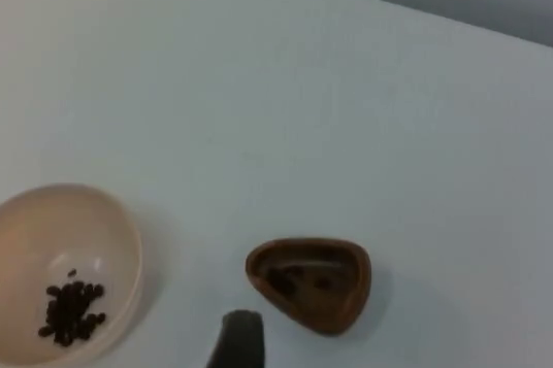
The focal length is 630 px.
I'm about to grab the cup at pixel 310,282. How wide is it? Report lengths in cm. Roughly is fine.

About 9 centimetres.

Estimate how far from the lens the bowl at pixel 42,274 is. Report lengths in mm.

It's roughly 517 millimetres from the lens.

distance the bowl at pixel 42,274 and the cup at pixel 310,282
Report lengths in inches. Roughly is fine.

They're about 9 inches apart.

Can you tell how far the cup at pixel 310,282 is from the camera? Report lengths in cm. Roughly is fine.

Looks like 47 centimetres.

